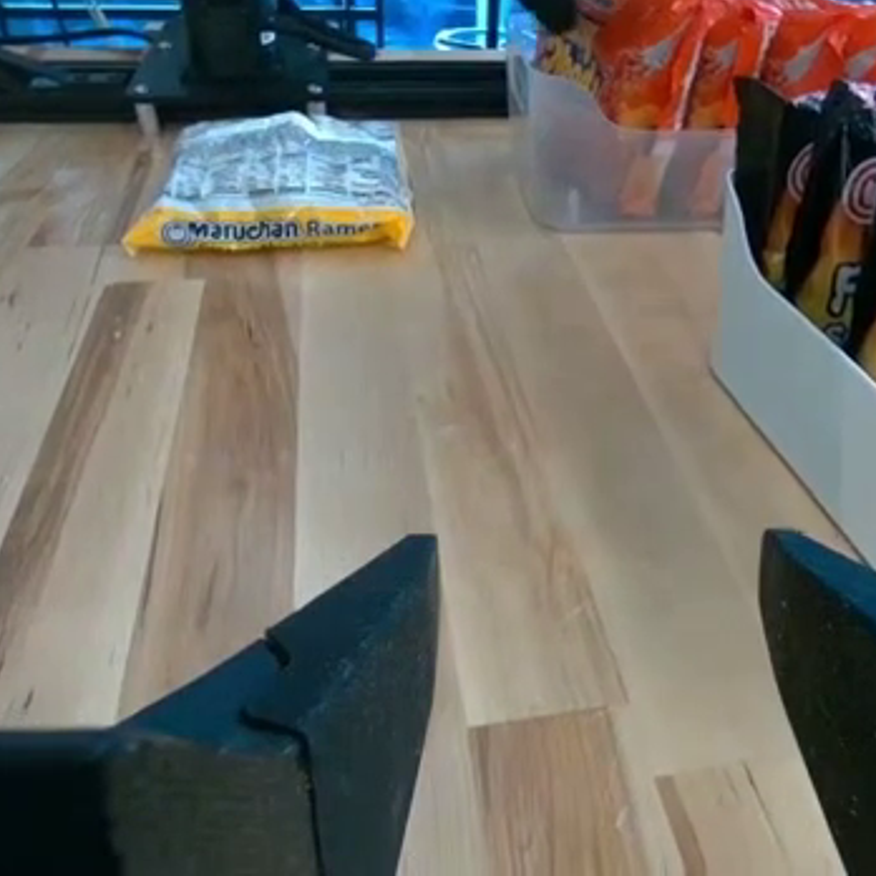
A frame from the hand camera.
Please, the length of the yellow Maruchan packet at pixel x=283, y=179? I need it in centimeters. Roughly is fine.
~12 centimeters
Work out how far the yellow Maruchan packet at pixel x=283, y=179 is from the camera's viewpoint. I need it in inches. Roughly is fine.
~16 inches
